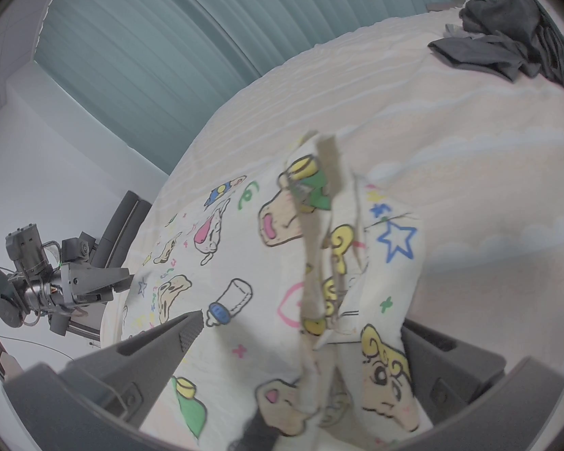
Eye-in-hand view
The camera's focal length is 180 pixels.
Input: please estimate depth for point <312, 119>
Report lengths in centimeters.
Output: Around 22.1 centimeters.
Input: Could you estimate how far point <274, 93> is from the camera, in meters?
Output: Around 0.430 meters.
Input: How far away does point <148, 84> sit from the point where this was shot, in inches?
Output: Around 40.2 inches.
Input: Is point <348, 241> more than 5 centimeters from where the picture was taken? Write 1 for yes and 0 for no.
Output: 1
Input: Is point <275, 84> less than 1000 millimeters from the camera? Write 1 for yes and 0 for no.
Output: 1
